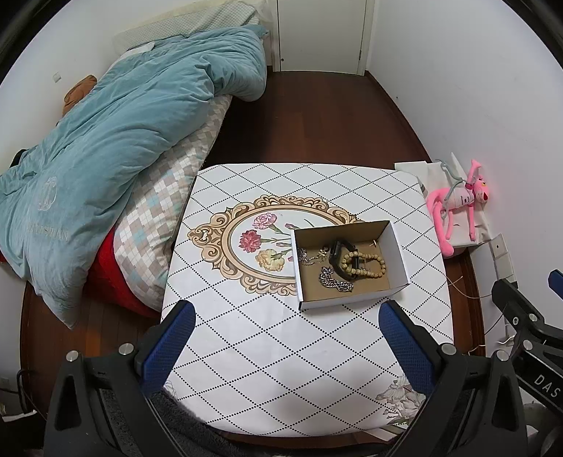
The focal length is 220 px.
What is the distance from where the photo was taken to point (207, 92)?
1.837 feet

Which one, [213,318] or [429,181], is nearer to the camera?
[213,318]

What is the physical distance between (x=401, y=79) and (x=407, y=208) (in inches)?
54.31

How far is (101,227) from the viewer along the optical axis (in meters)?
0.359

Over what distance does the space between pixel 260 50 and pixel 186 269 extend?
1393 millimetres

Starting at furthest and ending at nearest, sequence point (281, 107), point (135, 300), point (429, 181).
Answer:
point (281, 107) > point (429, 181) > point (135, 300)

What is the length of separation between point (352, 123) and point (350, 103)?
0.293m

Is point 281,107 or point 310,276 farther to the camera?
point 281,107

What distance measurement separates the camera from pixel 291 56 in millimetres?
1702

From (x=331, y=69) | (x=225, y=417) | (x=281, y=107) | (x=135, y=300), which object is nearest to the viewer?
(x=225, y=417)

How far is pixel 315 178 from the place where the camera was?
50.1cm

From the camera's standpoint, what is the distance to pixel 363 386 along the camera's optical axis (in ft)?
0.928

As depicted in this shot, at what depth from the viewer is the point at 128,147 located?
0.385 meters

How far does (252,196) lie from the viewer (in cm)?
48.3

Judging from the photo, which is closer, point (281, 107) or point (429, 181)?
point (429, 181)

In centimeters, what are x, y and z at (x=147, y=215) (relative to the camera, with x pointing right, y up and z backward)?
(-29.8, 3.1, -43.1)

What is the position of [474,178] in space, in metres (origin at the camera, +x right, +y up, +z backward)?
(0.768, 0.210, -0.628)

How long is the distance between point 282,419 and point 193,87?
2.594 ft

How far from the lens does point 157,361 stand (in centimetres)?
6.5

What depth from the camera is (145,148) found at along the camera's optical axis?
0.418 metres

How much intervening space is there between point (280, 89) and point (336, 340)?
1857 millimetres

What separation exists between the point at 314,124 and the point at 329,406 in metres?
1.421

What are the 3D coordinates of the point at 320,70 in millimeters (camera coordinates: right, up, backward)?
(387, 1610, -1819)
